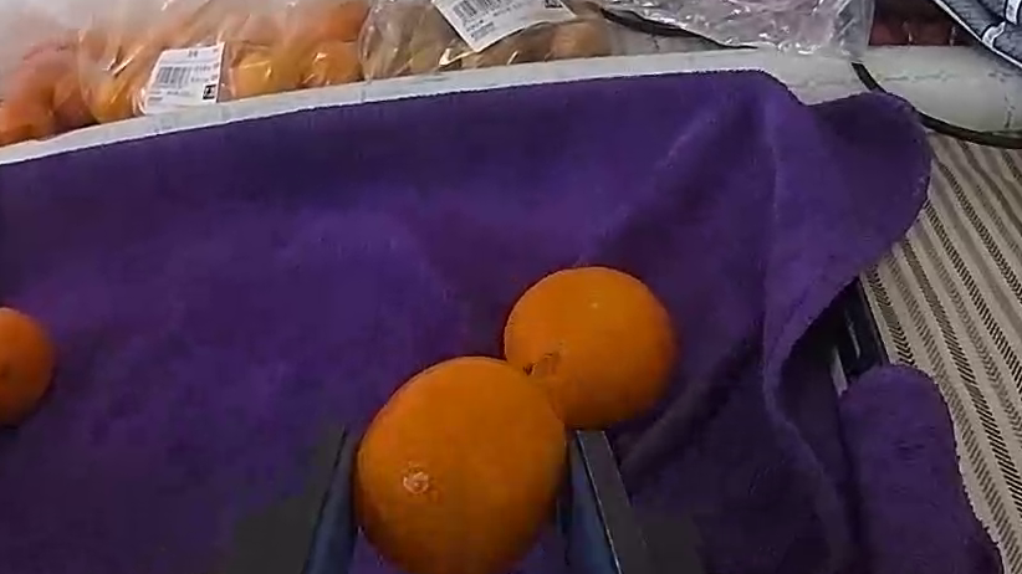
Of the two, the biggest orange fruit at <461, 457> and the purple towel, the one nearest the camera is the biggest orange fruit.
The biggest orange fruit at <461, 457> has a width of 29 mm.
